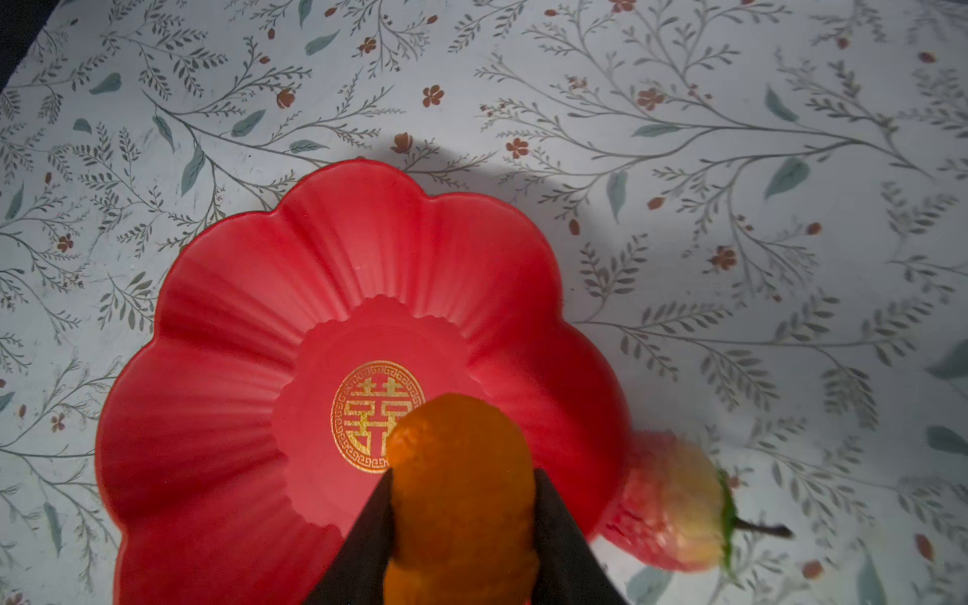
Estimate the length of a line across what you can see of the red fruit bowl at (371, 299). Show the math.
True span: about 23.8 cm
Opposite edges: (96, 438), (565, 323)
Apparent span = sqrt((565 - 96)^2 + (438 - 323)^2) = 483 px
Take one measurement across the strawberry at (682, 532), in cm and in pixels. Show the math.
True span: about 4.4 cm
Opposite edges: (661, 567), (722, 471)
Apparent span = sqrt((722 - 661)^2 + (567 - 471)^2) = 114 px
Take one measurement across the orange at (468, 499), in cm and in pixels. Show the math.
True span: about 3.3 cm
Opposite edges: (391, 499), (534, 499)
Apparent span = 534 - 391 = 143 px
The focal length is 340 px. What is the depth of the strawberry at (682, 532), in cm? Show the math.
Distance = focal length * true span / apparent span = 340 * 4.4 / 114 = 13.1 cm
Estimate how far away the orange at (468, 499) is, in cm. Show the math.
Distance = focal length * true span / apparent span = 340 * 3.3 / 143 = 7.8 cm
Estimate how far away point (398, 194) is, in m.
0.179
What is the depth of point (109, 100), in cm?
28.9
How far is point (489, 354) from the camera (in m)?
0.193
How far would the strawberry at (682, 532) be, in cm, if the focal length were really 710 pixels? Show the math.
Distance = focal length * true span / apparent span = 710 * 4.4 / 114 = 27.4 cm
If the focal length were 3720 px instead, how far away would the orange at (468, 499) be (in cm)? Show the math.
Distance = focal length * true span / apparent span = 3720 * 3.3 / 143 = 85.8 cm
